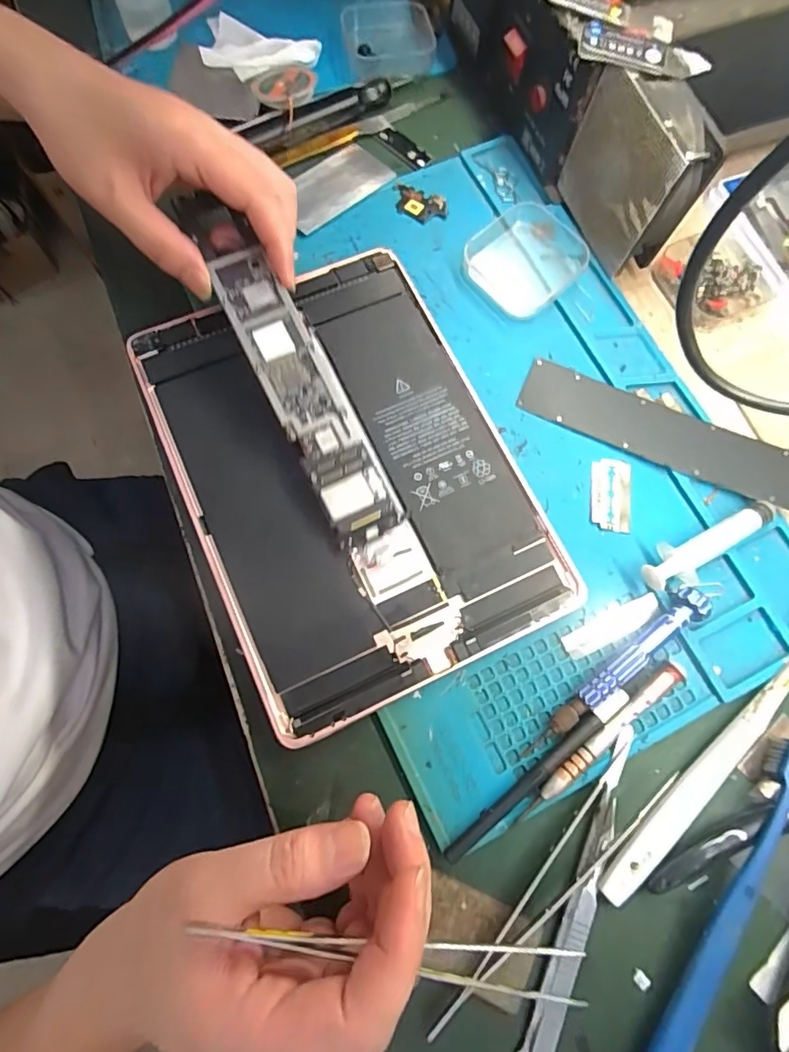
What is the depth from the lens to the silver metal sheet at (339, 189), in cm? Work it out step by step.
Edges: (298, 230), (392, 169)
Physical size across the view ≈ 7.6 cm
Size in the image = √((392 − 298)² + (230 − 169)²) = 112 px
Focal length ≈ 520 px
Depth = focal length × physical size ÷ size in the image = 520 × 7.6 ÷ 112 = 35.3 cm
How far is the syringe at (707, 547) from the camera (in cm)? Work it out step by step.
Edges: (644, 582), (773, 510)
Physical size across the view ≈ 8.0 cm
Size in the image = √((773 − 644)² + (582 − 510)²) = 148 px
Depth = focal length × physical size ÷ size in the image = 520 × 8.0 ÷ 148 = 28.1 cm
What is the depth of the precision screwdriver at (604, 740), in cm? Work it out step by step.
Edges: (539, 797), (681, 666)
Physical size across the view ≈ 9.6 cm
Size in the image = √((681 − 539)² + (797 − 666)²) = 193 px
Depth = focal length × physical size ÷ size in the image = 520 × 9.6 ÷ 193 = 25.9 cm
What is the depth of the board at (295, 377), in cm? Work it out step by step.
Edges: (233, 252), (375, 536)
Physical size across the view ≈ 17.3 cm
Size in the image = √((375 − 233)² + (536 − 252)²) = 318 px
Depth = focal length × physical size ÷ size in the image = 520 × 17.3 ÷ 318 = 28.3 cm
